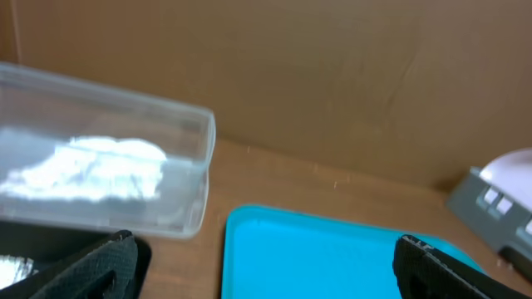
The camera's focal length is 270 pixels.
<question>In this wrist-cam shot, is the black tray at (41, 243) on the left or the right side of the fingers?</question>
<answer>left</answer>
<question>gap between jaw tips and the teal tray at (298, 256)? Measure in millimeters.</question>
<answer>287</answer>
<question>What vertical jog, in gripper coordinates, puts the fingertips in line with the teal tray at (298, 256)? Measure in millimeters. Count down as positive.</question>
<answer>212</answer>
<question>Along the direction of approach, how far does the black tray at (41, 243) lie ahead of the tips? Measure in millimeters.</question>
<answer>115</answer>
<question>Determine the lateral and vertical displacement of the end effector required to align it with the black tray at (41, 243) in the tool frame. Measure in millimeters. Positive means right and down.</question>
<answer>[-211, 117]</answer>
